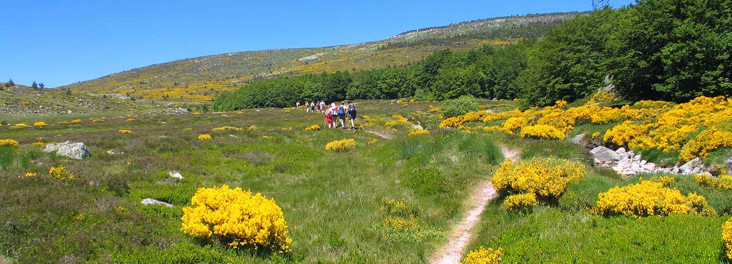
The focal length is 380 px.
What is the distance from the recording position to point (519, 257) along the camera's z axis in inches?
232

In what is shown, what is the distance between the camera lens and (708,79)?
20.7 metres

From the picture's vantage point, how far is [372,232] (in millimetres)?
7684

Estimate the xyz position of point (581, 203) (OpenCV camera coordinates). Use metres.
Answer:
(4.44, 1.47, 7.85)

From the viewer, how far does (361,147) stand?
19.2m

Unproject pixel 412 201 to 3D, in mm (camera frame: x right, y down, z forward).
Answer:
(1158, 1715, 9414)

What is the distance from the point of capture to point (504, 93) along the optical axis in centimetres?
7500

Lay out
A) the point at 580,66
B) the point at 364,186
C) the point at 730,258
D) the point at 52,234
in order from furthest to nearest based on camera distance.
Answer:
the point at 580,66 > the point at 364,186 > the point at 52,234 > the point at 730,258

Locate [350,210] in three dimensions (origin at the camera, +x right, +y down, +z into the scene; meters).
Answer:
(-0.37, 1.87, 9.08)

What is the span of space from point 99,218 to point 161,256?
181 cm

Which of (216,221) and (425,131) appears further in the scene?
(425,131)

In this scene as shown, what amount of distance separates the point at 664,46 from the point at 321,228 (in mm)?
24835

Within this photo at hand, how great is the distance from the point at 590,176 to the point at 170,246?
31.1 feet

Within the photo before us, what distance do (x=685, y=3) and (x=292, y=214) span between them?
86.4 feet

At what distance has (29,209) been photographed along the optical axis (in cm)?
632

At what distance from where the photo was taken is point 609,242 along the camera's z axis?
5.72m

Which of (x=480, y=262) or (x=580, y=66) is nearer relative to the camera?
(x=480, y=262)

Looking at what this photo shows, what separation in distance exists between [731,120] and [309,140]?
17.8 meters

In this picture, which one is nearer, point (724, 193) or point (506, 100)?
point (724, 193)

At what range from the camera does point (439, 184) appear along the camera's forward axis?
10430 mm

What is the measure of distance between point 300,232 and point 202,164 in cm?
749

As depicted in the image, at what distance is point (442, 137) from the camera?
15945 mm

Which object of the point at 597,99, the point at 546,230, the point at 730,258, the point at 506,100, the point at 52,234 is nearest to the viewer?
the point at 730,258
